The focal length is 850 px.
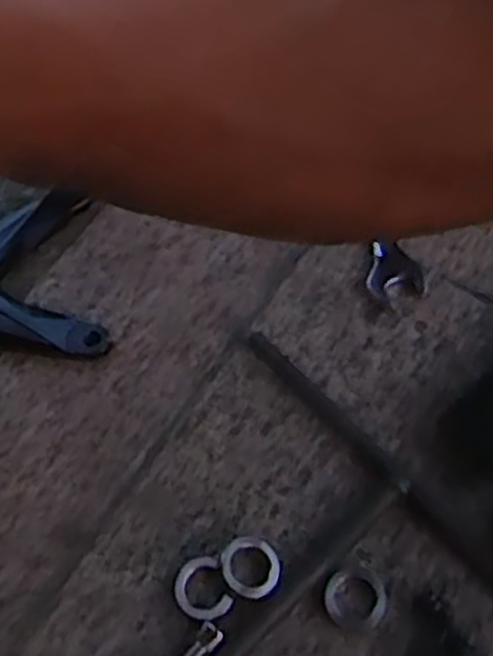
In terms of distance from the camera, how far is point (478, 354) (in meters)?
0.382

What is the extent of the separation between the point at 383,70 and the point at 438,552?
0.722 feet

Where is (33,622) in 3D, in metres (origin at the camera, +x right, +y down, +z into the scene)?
(-0.084, 0.116, 0.338)

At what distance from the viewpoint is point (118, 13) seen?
0.183 m

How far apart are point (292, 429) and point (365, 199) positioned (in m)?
0.197

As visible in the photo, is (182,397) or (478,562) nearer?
(478,562)

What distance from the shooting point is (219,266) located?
16.12 inches

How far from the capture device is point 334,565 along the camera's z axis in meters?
0.339

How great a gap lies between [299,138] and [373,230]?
26mm

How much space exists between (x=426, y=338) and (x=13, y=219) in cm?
21.2

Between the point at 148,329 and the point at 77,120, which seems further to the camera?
the point at 148,329

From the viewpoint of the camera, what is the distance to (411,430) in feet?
1.198

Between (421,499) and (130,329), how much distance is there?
15.1 cm

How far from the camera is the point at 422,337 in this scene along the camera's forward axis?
0.384 metres

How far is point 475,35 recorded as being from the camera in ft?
0.555

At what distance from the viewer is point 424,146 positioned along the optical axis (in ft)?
0.582

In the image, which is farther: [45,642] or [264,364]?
[264,364]

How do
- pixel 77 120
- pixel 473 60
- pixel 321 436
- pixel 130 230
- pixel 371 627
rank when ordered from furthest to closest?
1. pixel 130 230
2. pixel 321 436
3. pixel 371 627
4. pixel 77 120
5. pixel 473 60

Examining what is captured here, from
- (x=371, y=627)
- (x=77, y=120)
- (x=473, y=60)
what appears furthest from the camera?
(x=371, y=627)

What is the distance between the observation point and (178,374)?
383 mm

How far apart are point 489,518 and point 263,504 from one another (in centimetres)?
9.1

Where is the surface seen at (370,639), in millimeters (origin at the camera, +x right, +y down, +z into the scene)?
(47, 118, 327)

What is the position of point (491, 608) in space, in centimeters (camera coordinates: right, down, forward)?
(9.3, 10.6, 32.7)
